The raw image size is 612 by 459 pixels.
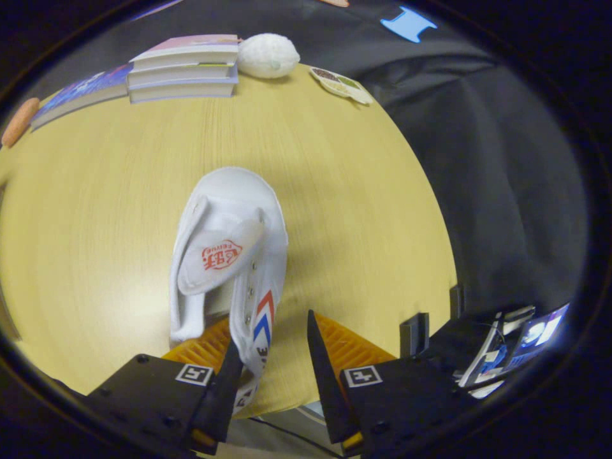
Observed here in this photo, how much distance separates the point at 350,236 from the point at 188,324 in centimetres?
19.2

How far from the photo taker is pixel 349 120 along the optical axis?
335 mm

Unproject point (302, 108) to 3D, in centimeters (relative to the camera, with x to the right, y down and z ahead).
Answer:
(-0.1, -23.0, 29.4)

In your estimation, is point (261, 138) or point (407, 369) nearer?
point (407, 369)

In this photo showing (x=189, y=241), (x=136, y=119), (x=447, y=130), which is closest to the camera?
(x=189, y=241)

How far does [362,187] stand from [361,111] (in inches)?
10.06

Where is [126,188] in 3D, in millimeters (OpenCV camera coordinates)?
(-175, -50, 146)

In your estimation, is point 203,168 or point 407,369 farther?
point 203,168

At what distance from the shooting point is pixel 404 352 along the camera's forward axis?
0.213 metres

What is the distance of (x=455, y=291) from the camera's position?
0.309 m

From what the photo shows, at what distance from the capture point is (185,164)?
18.2 cm

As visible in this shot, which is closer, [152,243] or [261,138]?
[152,243]

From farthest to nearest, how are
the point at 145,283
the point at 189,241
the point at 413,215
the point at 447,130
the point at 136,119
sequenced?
the point at 447,130
the point at 413,215
the point at 136,119
the point at 145,283
the point at 189,241

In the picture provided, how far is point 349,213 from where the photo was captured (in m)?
0.246

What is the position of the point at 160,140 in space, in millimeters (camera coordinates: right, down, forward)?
(-164, -122, 177)

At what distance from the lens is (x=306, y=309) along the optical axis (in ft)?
0.604

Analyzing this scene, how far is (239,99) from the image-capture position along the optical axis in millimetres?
249

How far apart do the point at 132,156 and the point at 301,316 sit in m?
0.265

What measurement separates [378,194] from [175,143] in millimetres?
275

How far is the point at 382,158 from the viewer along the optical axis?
1.072 feet

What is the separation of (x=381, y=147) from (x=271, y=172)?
236 mm

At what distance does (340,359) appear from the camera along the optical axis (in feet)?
0.266

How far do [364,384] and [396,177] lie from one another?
13.49 inches
